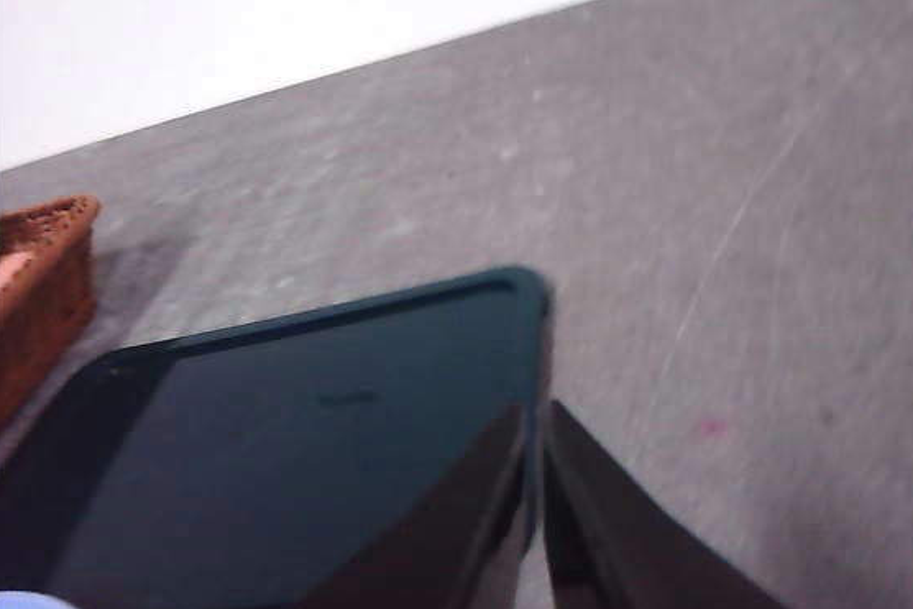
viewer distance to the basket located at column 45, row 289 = 414 mm
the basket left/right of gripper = Left
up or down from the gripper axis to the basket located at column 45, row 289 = Down
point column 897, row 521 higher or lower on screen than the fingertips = Lower
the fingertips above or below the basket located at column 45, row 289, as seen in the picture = Below
